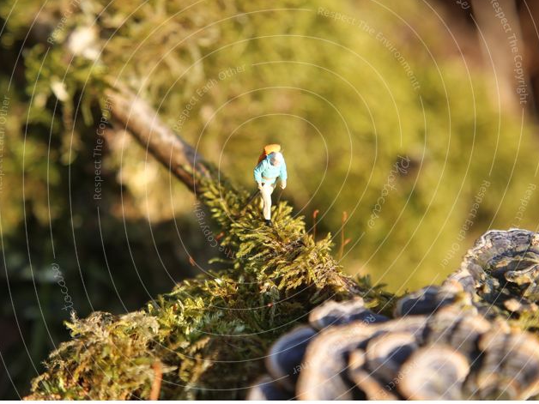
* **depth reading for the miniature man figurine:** 167mm
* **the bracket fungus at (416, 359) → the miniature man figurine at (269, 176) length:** 54mm
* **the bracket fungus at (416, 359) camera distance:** 143mm
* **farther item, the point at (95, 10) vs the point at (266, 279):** the point at (95, 10)
